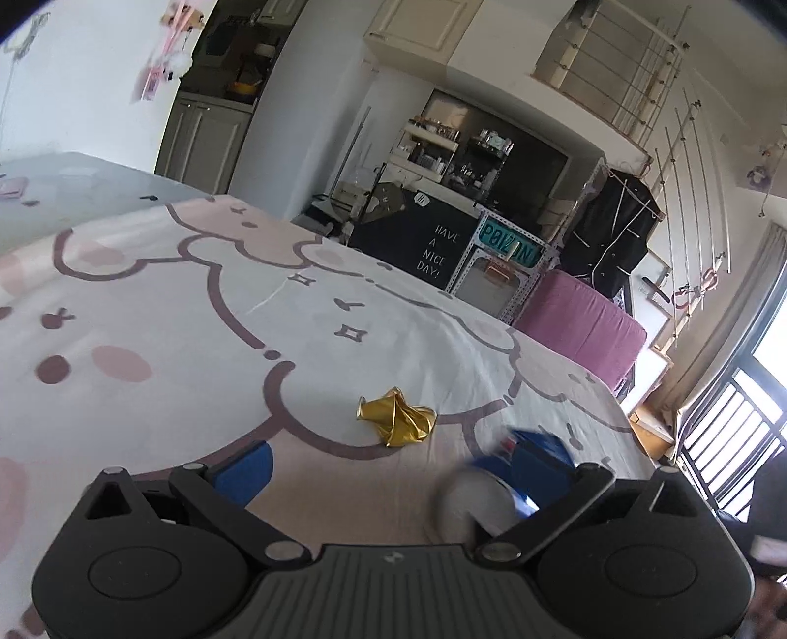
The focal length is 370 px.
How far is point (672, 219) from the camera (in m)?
1.622
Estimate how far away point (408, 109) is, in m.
2.040
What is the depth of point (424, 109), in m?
2.017
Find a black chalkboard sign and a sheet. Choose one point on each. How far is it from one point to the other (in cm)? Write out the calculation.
Black chalkboard sign: at (424, 240), depth ~ 203.2 cm
Sheet: at (167, 335), depth ~ 23.6 cm
Difference across the image ~ 72.9 cm
Depth difference = 203.2 - 23.6 = 179.6 cm
Total distance = sqrt(difference across the image**2 + depth difference**2) = sqrt(72.9**2 + 179.6**2) = 193.8 cm
